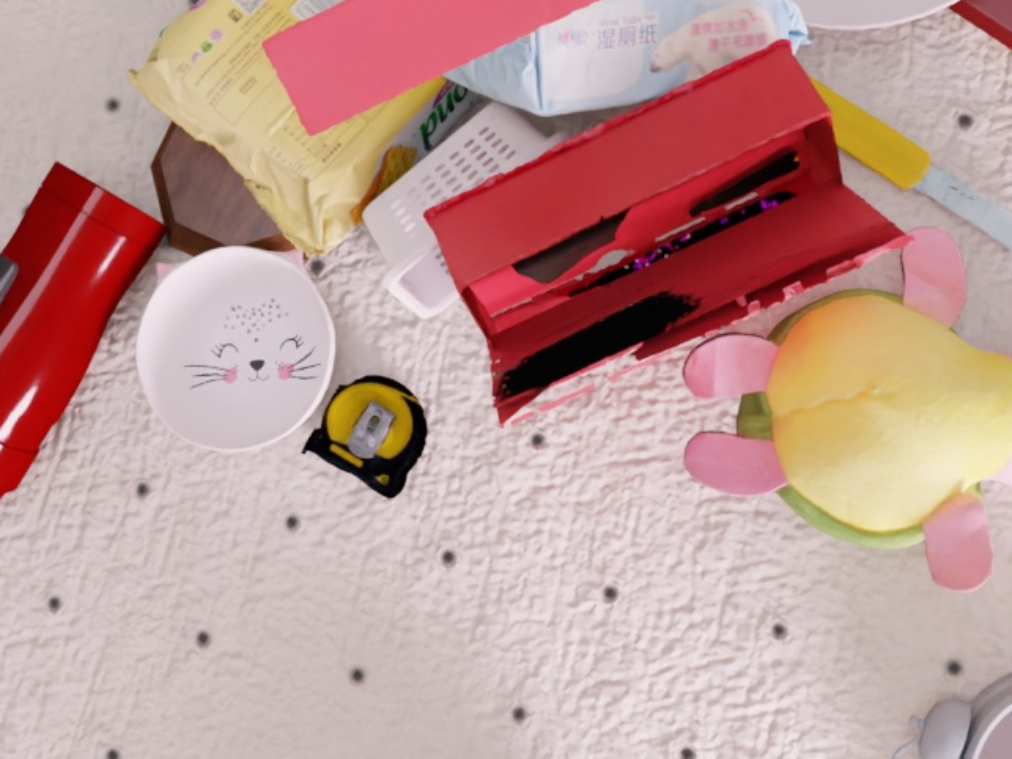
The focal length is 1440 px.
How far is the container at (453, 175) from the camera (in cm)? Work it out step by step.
Opposite edges: (510, 107), (389, 293)
Physical size: about 12.5 cm
Apparent size = sqrt((510 - 389)^2 + (293 - 107)^2) = 222 px
Depth = focal length * physical size / apparent size = 1440 * 12.5 / 222 = 81.1 cm
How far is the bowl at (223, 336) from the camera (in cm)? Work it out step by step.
Opposite edges: (235, 246), (235, 452)
Physical size: about 11.9 cm
Apparent size = 452 - 246 = 206 px
Depth = focal length * physical size / apparent size = 1440 * 11.9 / 206 = 83.2 cm
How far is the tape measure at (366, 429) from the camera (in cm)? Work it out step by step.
Opposite edges: (400, 382), (349, 473)
Physical size: about 5.9 cm
Apparent size = sqrt((400 - 349)^2 + (473 - 382)^2) = 104 px
Depth = focal length * physical size / apparent size = 1440 * 5.9 / 104 = 81.7 cm
